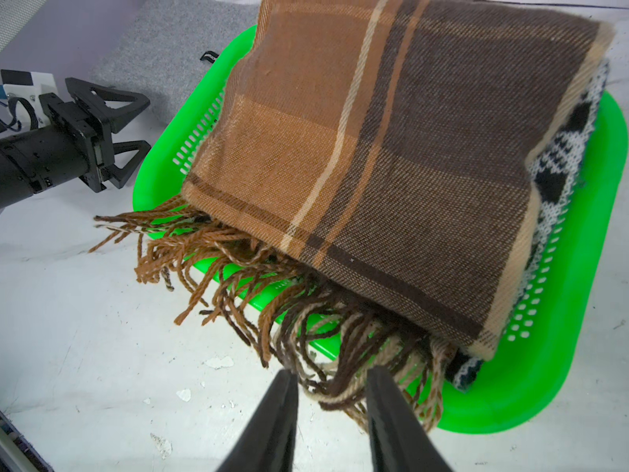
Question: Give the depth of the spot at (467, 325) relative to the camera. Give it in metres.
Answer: 0.154 m

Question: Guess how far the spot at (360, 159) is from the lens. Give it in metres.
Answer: 0.209 m

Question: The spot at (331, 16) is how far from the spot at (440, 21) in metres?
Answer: 0.089 m

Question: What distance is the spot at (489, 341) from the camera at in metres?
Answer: 0.150 m

